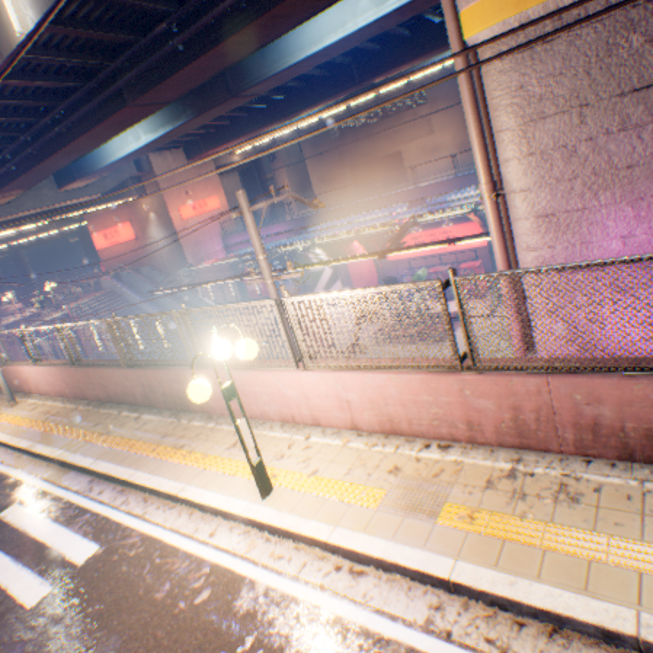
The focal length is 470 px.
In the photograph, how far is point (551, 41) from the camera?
5.38 metres

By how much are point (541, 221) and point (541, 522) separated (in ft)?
11.8

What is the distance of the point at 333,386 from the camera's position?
23.1ft

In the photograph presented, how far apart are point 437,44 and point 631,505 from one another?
25695 millimetres

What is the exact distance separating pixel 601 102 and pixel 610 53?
1.60 feet

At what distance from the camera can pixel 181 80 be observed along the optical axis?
1396 centimetres

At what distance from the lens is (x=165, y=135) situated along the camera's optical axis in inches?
867

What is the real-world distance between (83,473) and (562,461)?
805 centimetres

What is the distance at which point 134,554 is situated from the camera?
245 inches

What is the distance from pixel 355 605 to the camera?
475cm

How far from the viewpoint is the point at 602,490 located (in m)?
5.08

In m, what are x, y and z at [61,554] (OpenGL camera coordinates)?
(-3.89, -3.33, -6.59)

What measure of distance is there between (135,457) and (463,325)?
6.26m

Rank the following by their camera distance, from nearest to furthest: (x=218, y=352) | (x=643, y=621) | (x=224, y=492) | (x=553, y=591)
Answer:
(x=643, y=621), (x=553, y=591), (x=218, y=352), (x=224, y=492)

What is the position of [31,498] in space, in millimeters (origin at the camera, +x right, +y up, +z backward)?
(-5582, -3224, -8376)

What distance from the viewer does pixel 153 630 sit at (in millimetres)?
5017

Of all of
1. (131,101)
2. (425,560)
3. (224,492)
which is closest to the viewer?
(425,560)

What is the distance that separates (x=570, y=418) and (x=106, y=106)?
1669cm

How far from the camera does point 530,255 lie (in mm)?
6530

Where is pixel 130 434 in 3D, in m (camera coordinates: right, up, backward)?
(-4.09, -2.21, -9.34)

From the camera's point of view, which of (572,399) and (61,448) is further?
(61,448)

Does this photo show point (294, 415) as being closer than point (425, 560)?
No

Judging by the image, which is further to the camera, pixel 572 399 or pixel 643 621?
pixel 572 399
